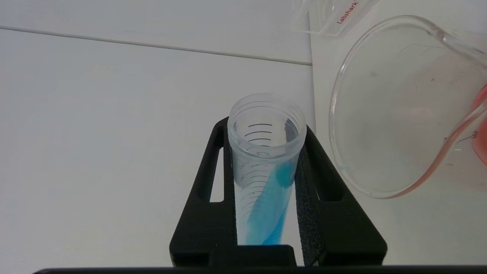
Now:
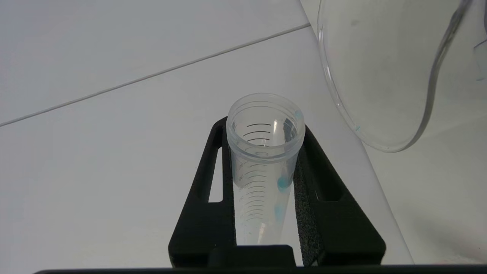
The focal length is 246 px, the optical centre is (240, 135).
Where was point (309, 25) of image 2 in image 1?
[310, 64]
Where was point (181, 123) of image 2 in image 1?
[159, 103]
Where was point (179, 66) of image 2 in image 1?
[179, 48]
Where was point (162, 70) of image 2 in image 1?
[160, 45]
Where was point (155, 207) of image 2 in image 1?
[97, 176]
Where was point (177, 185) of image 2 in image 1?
[130, 162]
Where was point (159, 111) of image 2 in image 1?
[141, 82]
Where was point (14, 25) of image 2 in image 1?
out of view
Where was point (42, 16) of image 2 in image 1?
out of view
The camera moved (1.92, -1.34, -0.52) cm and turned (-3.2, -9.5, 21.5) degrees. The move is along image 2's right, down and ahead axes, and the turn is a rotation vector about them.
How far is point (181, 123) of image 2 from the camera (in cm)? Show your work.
Same point in image 1: (159, 103)
Lens distortion: small
With the camera's turn undone = (159, 103) rotated by (3.2, 9.5, -21.5) degrees = (193, 114)
Parallax in x = 193 - 181 = 12 px
Pixels from centre = 193 - 240 = -47 px
Depth = (focal length × move right - pixels from centre × move ahead) / parallax = (246 × 1.92 - (-47) × (-0.52)) / 12 = (472.32 - 24.44) / 12 = 447.88 / 12 = 37.3 cm
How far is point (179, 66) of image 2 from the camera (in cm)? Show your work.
Same point in image 1: (179, 48)
Lens distortion: small
With the camera's turn undone = (179, 48) rotated by (3.2, 9.5, -21.5) degrees = (190, 57)
Parallax in x = 190 - 179 = 11 px
Pixels from centre = 190 - 240 = -50 px
Depth = (focal length × move right - pixels from centre × move ahead) / parallax = (246 × 1.92 - (-50) × (-0.52)) / 11 = (472.32 - 26) / 11 = 446.32 / 11 = 40.6 cm
